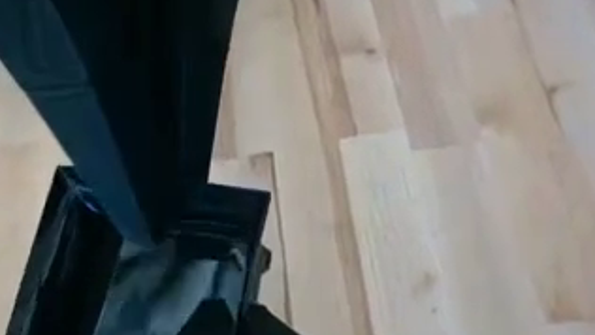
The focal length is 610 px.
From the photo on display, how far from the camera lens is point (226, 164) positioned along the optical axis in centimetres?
42.4

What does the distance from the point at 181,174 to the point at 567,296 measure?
292mm

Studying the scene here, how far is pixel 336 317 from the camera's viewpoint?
0.352 m

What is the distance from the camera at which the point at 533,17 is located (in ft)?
1.531

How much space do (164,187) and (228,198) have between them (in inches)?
0.52

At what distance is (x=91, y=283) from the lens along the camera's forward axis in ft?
0.409

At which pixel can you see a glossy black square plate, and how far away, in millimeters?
[125, 322], 120 millimeters

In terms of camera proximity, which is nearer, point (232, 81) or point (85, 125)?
point (85, 125)

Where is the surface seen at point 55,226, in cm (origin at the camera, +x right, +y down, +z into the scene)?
(-5.0, 1.2, 12.1)

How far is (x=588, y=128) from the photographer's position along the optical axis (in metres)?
0.408

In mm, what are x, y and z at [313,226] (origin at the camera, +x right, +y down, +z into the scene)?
(9, 37, 388)

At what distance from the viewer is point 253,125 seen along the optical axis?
44.1 centimetres

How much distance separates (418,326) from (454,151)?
0.396 feet

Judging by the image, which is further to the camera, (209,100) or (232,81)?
(232,81)

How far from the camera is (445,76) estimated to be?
44.6cm

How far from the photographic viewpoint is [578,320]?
339 millimetres

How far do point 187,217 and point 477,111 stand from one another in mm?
338

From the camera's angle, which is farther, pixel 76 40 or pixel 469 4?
pixel 469 4
